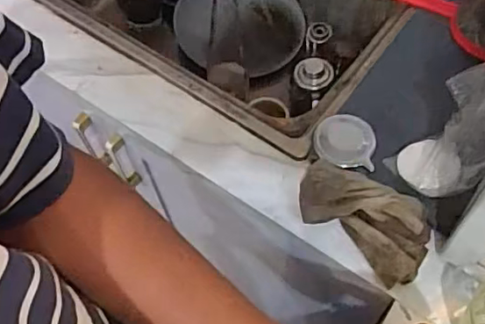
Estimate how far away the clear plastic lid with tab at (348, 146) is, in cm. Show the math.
Opposite edges: (312, 143), (376, 143)
Real size ≈ 7.6 cm
Size in the image = 376 - 312 = 64 px
Focal length ≈ 560 px
Depth = focal length · real size / size in the image = 560 · 7.6 / 64 = 66.5 cm
